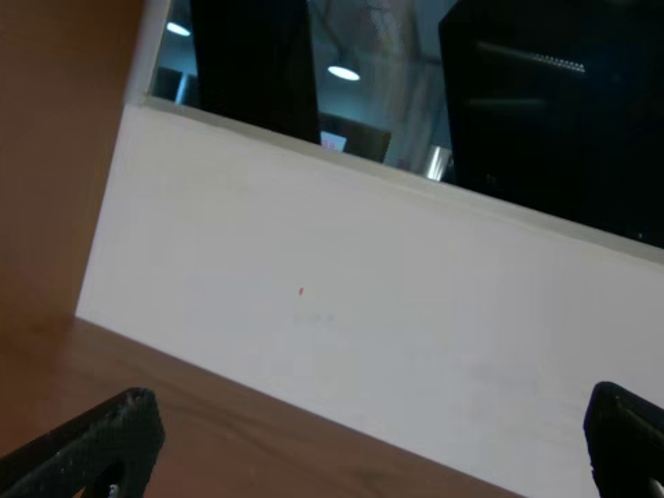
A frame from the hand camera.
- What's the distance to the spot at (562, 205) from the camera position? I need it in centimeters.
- approx. 59.5 cm
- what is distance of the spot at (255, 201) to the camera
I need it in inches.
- approx. 26.4 in
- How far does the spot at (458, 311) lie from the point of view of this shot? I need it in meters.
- approx. 0.603 m
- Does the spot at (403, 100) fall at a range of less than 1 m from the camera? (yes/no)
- yes
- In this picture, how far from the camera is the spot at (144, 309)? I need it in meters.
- approx. 0.723 m
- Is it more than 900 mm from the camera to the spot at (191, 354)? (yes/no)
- no
